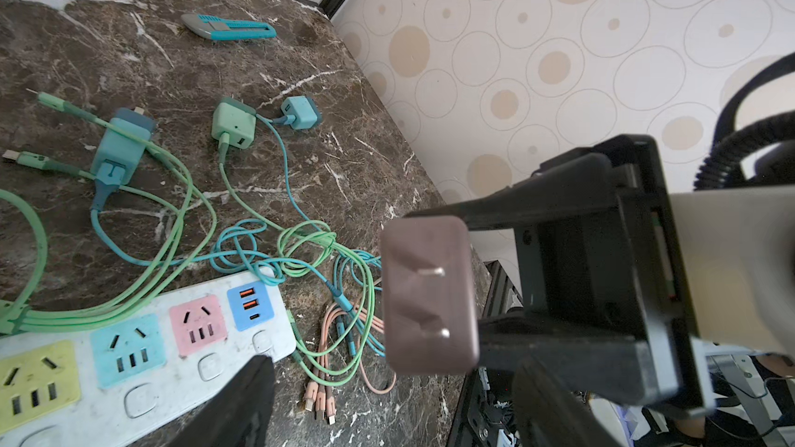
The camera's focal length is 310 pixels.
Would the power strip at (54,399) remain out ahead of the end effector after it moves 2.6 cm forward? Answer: Yes.
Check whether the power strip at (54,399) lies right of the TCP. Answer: No.
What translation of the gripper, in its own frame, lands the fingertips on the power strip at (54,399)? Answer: Left: 18.4 cm, down: 8.3 cm and forward: 4.6 cm.
